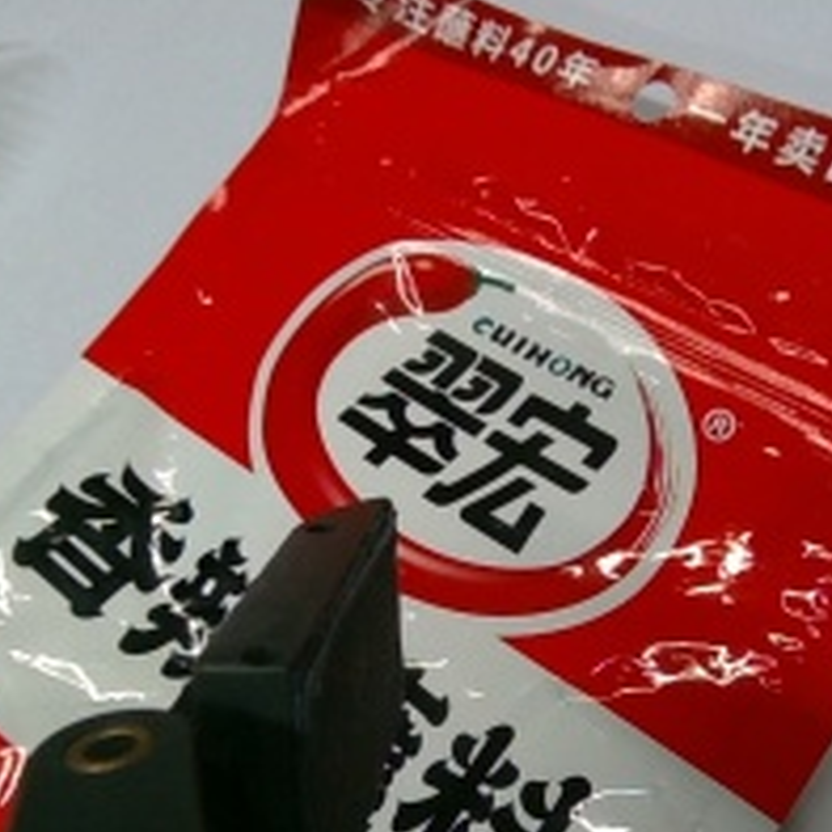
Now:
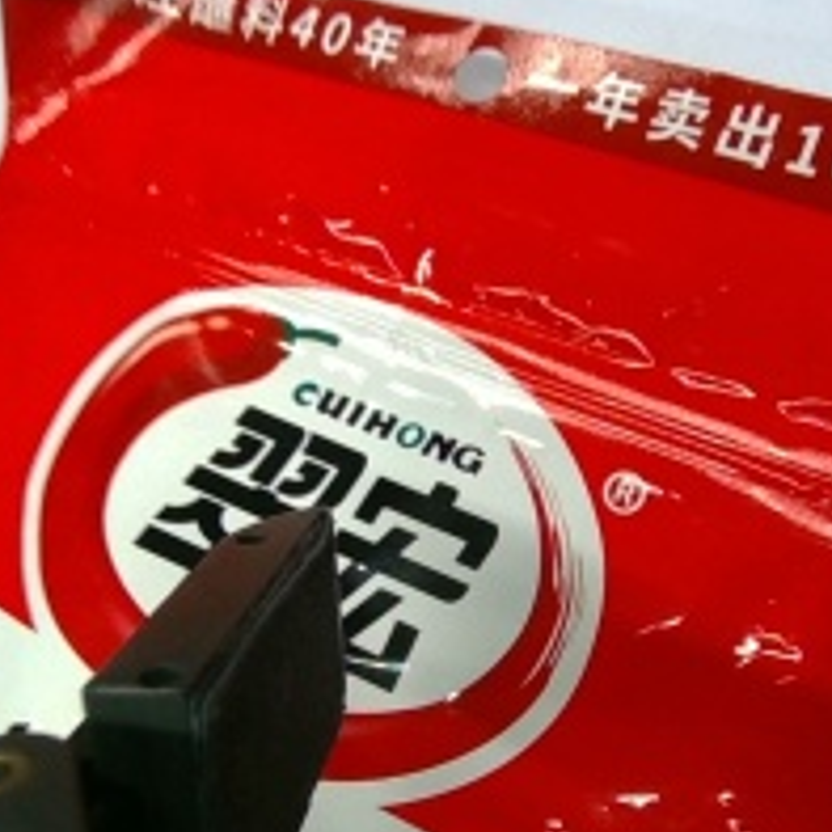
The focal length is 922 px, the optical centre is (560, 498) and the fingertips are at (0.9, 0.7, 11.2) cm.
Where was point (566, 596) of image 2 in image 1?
[663, 497]
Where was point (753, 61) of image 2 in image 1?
out of view
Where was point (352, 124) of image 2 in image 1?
[547, 127]
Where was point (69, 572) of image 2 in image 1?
[284, 434]
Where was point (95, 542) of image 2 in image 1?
[307, 415]
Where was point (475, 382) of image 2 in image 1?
[613, 331]
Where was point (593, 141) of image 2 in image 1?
[733, 160]
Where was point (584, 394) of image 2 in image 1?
[698, 349]
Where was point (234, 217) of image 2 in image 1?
[446, 189]
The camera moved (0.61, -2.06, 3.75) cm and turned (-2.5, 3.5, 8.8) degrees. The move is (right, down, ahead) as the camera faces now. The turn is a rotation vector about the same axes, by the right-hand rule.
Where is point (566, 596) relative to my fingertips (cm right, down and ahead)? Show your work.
Same point in image 1: (663, 497)
Lens distortion: small
Without the rotation = (663, 497) rotated by (2.5, -3.5, -8.8) degrees = (602, 446)
Parallax in y = 446 - 596 = -150 px
Pixels from centre = 446 - 498 = -52 px
Depth = (focal length · move down - pixels from centre · move ahead) / parallax = (922 · (-2.06) - (-52) · 3.75) / (-150) = (-1899.32 - (-195)) / (-150) = -1704.32 / (-150) = 11.4 cm
Right of the camera = (x - centre x) · depth / focal length = (566 - 560) · 11.4 / 922 = 0.1 cm
Down from the camera = (y - centre y) · depth / focal length = (596 - 498) · 11.4 / 922 = 1.2 cm
From the fingertips = (right, down, depth) - fingertips = (0.1, 1.2, 11.4) - (0.9, 0.7, 11.2) = (-0.8, 0.5, 0.2) cm
Between the fingers? yes
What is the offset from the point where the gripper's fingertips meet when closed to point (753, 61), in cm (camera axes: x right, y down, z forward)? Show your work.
Same point in image 1: out of view, so can't triangulate
Depth by eye ≈ 13.9 cm
Right of the camera = (x - centre x) · depth / focal length = (753 - 560) · 13.9 / 922 = 2.9 cm
Down from the camera = (y - centre y) · depth / focal length = (61 - 498) · 13.9 / 922 = -6.6 cm
From the fingertips = (right, down, depth) - fingertips = (2.9, -6.6, 13.9) - (0.9, 0.7, 11.2) = (2.0, -7.3, 2.7) cm
Between the fingers? no
